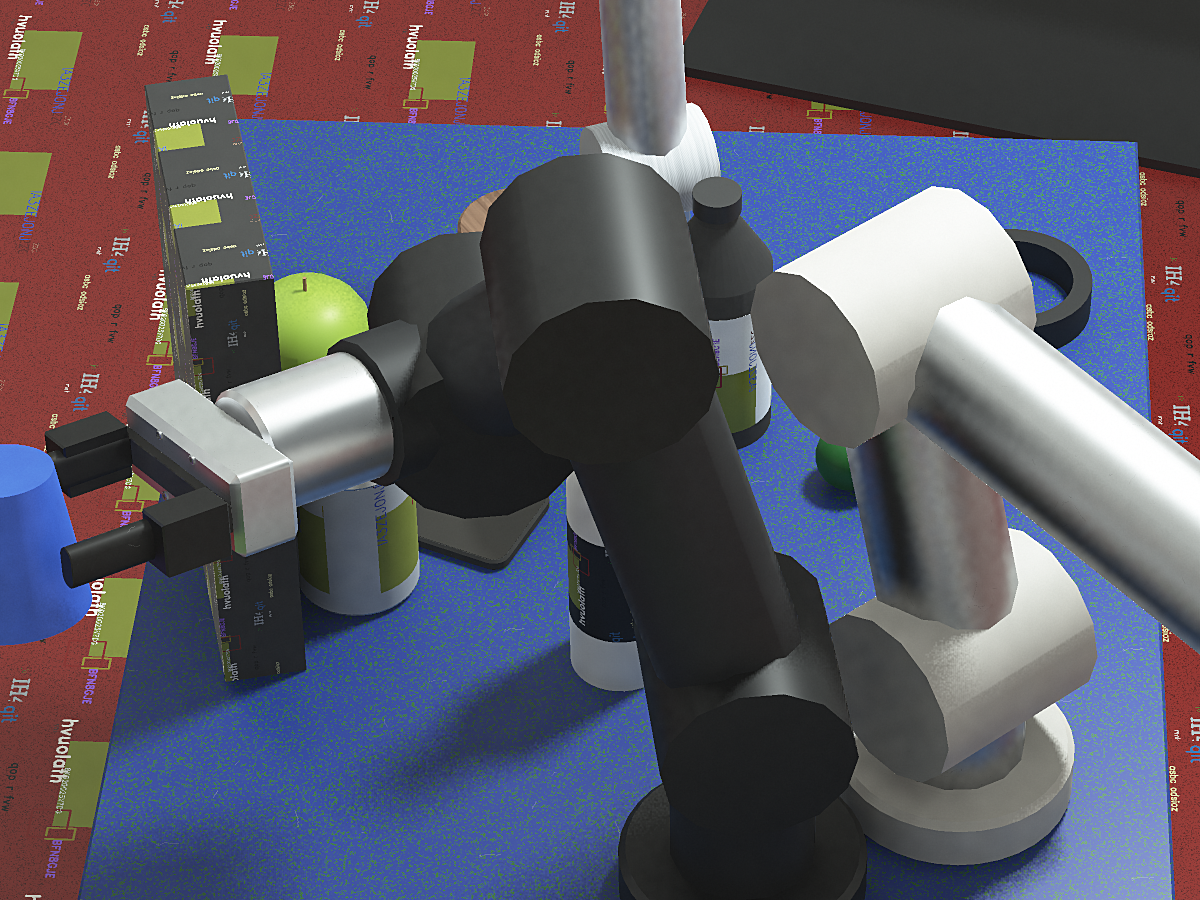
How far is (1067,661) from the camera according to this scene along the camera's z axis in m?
2.409

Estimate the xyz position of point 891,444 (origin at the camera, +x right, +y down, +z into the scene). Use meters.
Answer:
(0.156, -0.003, 2.325)

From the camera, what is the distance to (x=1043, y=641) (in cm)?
239.5

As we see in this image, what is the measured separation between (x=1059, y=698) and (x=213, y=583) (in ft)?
1.636

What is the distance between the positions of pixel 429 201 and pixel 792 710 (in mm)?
739

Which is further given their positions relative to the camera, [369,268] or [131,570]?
[131,570]

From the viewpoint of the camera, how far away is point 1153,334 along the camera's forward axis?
3740mm

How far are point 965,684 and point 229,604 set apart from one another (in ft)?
1.462

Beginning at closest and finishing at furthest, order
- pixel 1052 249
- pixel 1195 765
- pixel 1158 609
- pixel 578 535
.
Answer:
pixel 1158 609, pixel 578 535, pixel 1052 249, pixel 1195 765

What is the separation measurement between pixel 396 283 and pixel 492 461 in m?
0.114

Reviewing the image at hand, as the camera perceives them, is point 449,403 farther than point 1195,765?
No

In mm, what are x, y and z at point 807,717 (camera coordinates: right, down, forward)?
(108, 140, 2272)

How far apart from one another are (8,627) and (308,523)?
413mm

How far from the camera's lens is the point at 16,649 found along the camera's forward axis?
11.386 ft

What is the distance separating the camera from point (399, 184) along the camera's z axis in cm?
292.1

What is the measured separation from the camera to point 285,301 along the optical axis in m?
2.714

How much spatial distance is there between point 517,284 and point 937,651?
1.280ft

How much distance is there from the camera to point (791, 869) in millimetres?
2383

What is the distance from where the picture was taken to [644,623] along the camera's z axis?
226.0 centimetres

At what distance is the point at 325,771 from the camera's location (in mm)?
2512

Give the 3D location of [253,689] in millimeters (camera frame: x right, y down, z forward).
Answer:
(-204, 141, 2563)

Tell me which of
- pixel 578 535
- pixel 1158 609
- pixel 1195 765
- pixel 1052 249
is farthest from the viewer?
pixel 1195 765

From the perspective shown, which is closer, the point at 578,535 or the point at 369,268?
the point at 578,535
